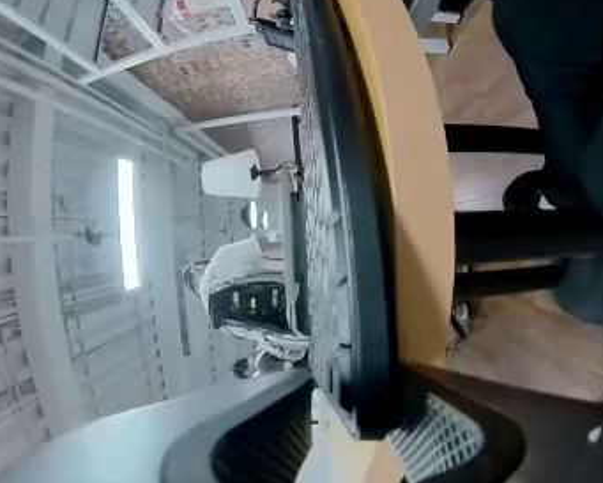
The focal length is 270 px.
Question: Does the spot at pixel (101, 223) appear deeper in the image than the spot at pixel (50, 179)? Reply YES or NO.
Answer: YES.

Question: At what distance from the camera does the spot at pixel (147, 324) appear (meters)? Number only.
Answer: 2.93

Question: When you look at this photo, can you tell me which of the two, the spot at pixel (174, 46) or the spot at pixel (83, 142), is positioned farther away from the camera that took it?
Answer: spot at pixel (83, 142)

